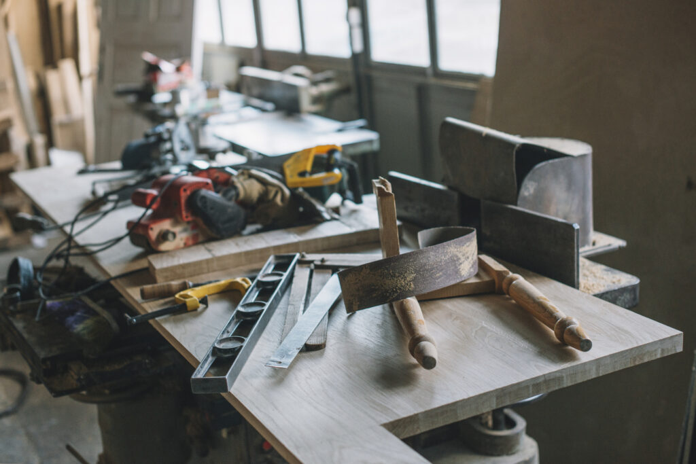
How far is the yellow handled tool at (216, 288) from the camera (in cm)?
156.1
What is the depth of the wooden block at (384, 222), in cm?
140.8
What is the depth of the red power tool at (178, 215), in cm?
182.0
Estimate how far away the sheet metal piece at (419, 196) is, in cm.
184.4
